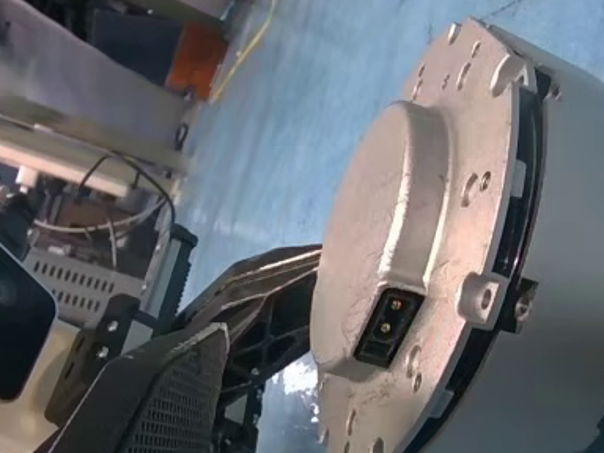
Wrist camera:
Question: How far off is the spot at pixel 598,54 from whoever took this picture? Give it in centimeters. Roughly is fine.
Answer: Somewhere near 15 centimeters.

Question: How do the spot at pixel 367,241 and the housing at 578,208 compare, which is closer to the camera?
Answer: The housing at 578,208 is nearer.

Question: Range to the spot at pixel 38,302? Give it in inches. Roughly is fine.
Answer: I'd estimate 7 inches.

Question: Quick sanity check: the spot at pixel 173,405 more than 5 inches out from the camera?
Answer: Nope

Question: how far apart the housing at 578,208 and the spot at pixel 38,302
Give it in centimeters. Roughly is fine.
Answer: Just about 16 centimeters.

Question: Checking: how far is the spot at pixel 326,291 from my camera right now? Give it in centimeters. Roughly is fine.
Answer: The spot at pixel 326,291 sits about 12 centimeters away.

